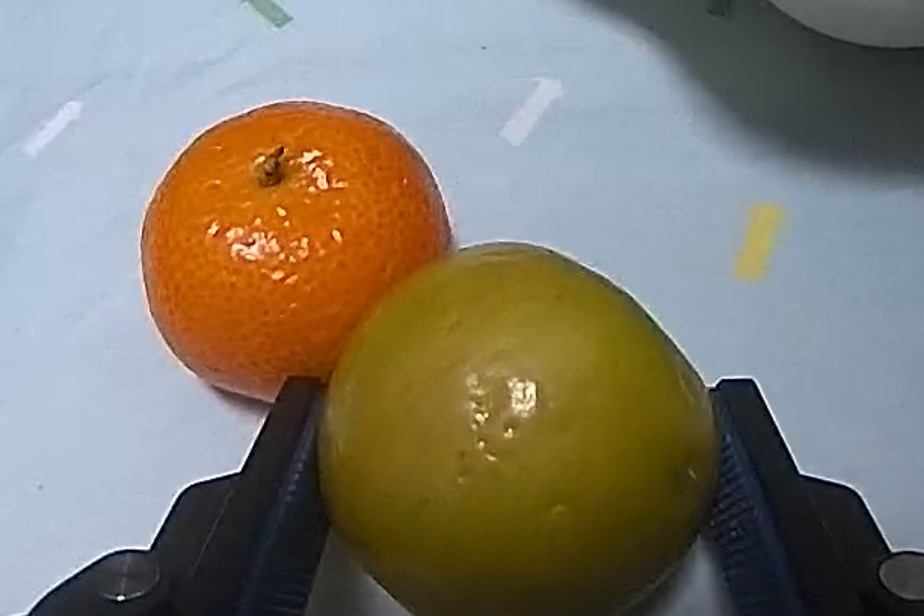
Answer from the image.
I'm about to grab the green citrus near (515, 450). How wide is it in centimeters? No need to be exact. Number only.
5

Compute the depth of the pale blue table near (908, 319) in camera coordinates. Measure in centimeters. No need to be exact. Number only.
14

Tell me how far into the scene the green citrus near (515, 450) sits, measured from the camera. Measure in centimeters. No need to be exact. Number only.
9

